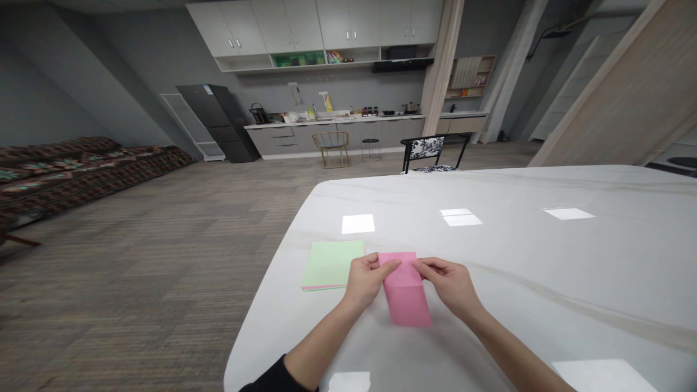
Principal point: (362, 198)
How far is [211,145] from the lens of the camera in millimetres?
3682

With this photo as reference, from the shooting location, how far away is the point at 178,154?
381.5 cm

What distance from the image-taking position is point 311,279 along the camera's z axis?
39.9 centimetres

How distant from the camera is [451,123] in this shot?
3.549 meters

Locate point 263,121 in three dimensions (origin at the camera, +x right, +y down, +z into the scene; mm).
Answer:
(-2004, -2081, 3511)

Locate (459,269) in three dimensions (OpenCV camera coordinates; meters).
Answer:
(0.161, 0.156, 0.285)

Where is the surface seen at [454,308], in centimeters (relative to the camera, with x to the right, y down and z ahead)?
(13.8, 21.9, 25.7)

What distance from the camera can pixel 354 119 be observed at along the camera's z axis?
3378mm

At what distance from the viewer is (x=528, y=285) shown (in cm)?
36.2

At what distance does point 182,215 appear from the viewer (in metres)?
2.025

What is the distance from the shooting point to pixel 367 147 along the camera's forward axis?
331.7cm

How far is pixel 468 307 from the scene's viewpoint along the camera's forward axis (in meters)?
0.251
